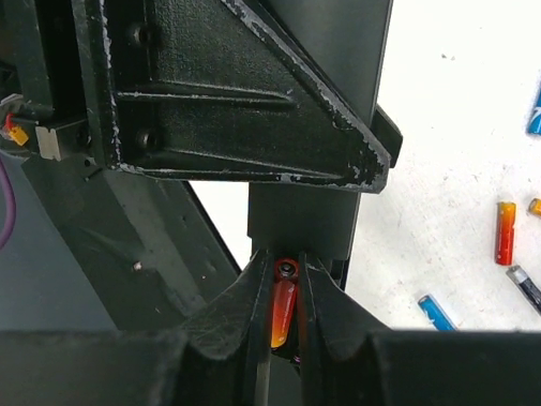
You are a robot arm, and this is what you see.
- Is it pixel (517, 325) or pixel (277, 246) that's farther from the camera?
= pixel (517, 325)
- how far between pixel (517, 325) and pixel (277, 246)
[centimeters] Digits only.
= 23.6
- How far is pixel (26, 84) from pixel (230, 103) in centimeters? Digits only.
= 5.6
